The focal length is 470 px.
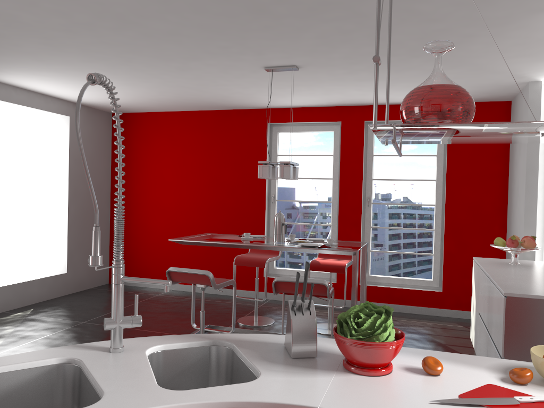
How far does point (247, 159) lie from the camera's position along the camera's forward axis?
256 inches

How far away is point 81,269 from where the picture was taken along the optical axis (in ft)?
21.7

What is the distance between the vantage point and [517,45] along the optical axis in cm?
355

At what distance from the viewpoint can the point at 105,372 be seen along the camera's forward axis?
1.43 meters

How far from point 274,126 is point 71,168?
2812 mm

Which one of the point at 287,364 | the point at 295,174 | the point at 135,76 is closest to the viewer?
the point at 287,364

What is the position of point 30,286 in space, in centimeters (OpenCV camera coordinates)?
(-295, 100, 576)

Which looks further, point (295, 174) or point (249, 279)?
point (249, 279)

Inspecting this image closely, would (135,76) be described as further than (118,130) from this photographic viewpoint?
Yes

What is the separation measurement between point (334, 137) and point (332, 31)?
9.69ft

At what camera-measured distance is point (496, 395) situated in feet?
4.34

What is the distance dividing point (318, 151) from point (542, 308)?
12.8ft

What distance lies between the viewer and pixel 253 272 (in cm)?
650

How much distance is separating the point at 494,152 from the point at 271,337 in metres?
4.70

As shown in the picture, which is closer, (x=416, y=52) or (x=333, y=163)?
(x=416, y=52)

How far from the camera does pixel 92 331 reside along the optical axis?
475 centimetres

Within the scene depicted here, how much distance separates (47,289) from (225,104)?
3309 millimetres

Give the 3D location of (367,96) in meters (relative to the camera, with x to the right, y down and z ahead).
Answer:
(1.11, -1.25, 5.50)

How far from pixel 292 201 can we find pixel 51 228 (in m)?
3.30

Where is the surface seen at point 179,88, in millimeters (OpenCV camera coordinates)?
(-1052, -1306, 5348)

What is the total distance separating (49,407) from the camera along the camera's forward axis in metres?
1.53

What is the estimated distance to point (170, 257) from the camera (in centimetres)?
688

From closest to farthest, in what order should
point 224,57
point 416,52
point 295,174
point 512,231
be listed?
point 416,52
point 224,57
point 295,174
point 512,231
